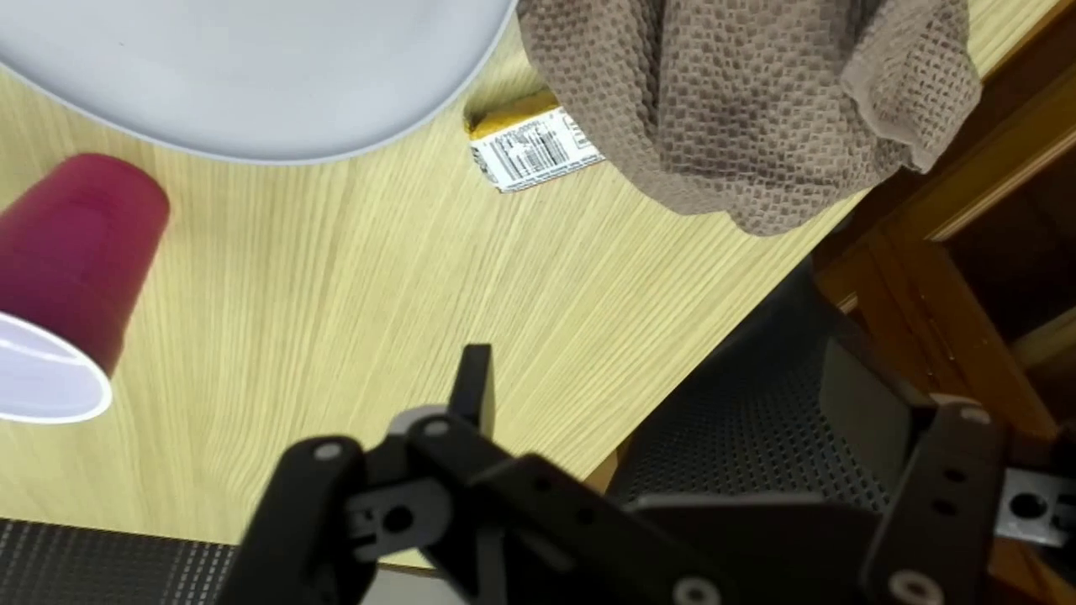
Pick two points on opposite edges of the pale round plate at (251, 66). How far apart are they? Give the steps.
Physical span: about 19.6 cm
Opposite edges: (26, 82), (466, 82)
Span in pixels = 466 - 26 = 440 px
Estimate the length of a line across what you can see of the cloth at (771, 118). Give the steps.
Physical span: about 15.5 cm
Opposite edges: (572, 118), (967, 118)
Span in pixels = 967 - 572 = 395 px
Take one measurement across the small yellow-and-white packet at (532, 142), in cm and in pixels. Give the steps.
Physical span: about 4.0 cm
Opposite edges: (515, 101), (548, 180)
Span in pixels = sqrt((548 - 515)^2 + (180 - 101)^2) = 86 px
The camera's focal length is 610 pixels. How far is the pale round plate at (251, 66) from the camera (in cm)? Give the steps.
Depth = focal length * physical span / span in pixels = 610 * 19.6 / 440 = 27.2 cm
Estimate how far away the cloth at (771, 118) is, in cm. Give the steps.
Depth = focal length * physical span / span in pixels = 610 * 15.5 / 395 = 23.9 cm
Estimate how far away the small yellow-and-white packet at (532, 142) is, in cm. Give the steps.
Depth = focal length * physical span / span in pixels = 610 * 4.0 / 86 = 28.4 cm
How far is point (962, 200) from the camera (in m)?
1.034
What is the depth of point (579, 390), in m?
0.503
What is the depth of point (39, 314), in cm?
25.3
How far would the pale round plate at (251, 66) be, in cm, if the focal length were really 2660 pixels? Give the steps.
Depth = focal length * physical span / span in pixels = 2660 * 19.6 / 440 = 118.5 cm
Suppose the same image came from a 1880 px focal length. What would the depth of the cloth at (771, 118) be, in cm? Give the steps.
Depth = focal length * physical span / span in pixels = 1880 * 15.5 / 395 = 73.8 cm
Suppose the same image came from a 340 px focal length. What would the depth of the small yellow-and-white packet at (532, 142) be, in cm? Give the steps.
Depth = focal length * physical span / span in pixels = 340 * 4.0 / 86 = 15.8 cm
